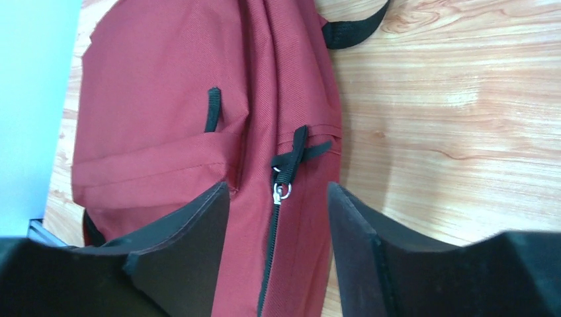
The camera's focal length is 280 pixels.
1. please estimate depth for pixel (17,162)
24.2 inches
2. Would you say pixel (436,111) sits under 14 inches away from the camera? (Y/N)
Y
3. Using depth, how far is pixel (79,57) from pixel (436,111)?
27.8 inches
4. How distant is pixel (205,217) from pixel (218,261)?
1.3 inches
5. Give me the range from the camera to pixel (272,170).
7.6 inches
6. In this image, which is closer: pixel (205,217) or pixel (130,189)?
pixel (205,217)
7. is the camera less than 10 inches away from pixel (79,57)
(Y/N)
N
8. If you stretched a string from pixel (272,170) straight to pixel (17,162), how long would it be?
27.8 inches
